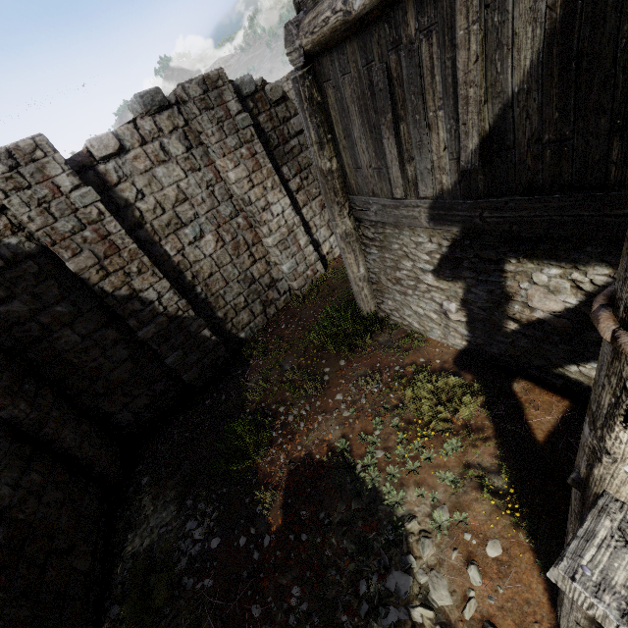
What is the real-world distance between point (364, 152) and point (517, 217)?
248cm

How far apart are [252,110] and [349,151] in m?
5.23

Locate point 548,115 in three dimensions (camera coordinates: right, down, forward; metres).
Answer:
(2.01, -1.71, 2.70)

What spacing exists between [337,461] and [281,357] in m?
3.35

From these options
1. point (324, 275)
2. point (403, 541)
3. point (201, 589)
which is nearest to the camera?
point (403, 541)

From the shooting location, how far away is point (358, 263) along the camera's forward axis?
650 centimetres

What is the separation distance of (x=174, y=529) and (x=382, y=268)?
6.06 metres

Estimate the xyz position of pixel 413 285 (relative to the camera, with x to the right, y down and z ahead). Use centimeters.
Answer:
(180, -52, 567)

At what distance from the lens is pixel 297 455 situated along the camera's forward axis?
558 centimetres

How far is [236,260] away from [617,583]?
898 centimetres

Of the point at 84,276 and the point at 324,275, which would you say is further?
the point at 324,275

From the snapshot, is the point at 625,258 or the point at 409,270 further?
the point at 409,270

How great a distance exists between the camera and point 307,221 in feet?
34.6

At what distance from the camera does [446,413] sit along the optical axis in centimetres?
476

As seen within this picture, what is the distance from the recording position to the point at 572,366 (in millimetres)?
3918

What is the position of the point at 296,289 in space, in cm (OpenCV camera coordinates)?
(-56, -79, 1027)

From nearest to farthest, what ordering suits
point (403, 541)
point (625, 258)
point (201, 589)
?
point (625, 258) → point (403, 541) → point (201, 589)

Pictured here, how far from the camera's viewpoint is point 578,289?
329 centimetres

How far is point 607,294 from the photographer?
110 centimetres

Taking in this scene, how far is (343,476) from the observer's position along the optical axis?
16.0 ft

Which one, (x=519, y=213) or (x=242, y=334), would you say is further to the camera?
(x=242, y=334)

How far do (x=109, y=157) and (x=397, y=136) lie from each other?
6.21m

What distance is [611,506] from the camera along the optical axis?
4.37 ft
